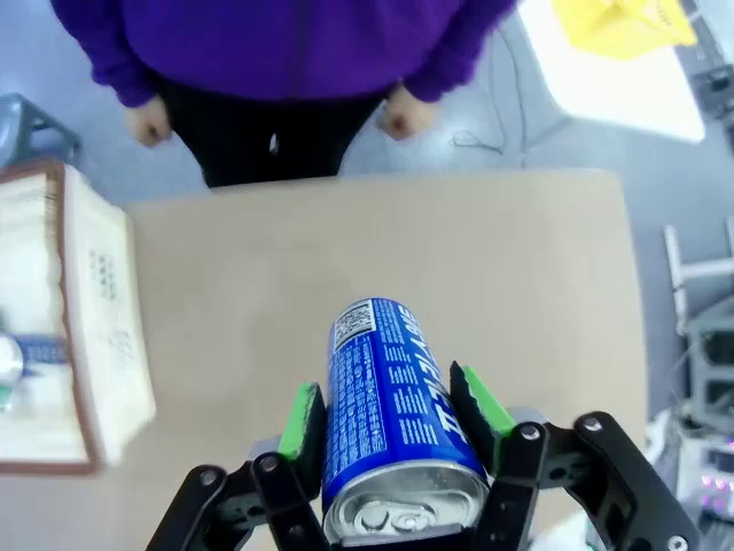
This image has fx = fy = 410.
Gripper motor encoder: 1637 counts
Question: Farther one, the blue can seen at [384, 392] or the spot at pixel [638, 144]?
Answer: The spot at pixel [638, 144]

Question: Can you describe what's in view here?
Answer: A black gripper with green-backed pads holds a blue drink can above a light tan table. A person in a purple top and dark trousers stands on the far side, with a lined box or basket at the left edge. In the background there is a grey floor, a white table with something yellow on it, and some equipment on the right.

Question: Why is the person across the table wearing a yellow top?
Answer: The person's top is actually purple, not yellow.

Question: Order the spot at pixel [673, 295] and the spot at pixel [463, 313] by distance to the camera: which is closest?
Answer: The spot at pixel [463, 313]

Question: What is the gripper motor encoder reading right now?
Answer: 1637 counts

Question: Tell me the distance from the camera to the point seen at [98, 311]. Roughly is fine. Spell it out.
Answer: Thirty-one centimetres

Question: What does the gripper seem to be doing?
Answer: Picking up or moving a drink can

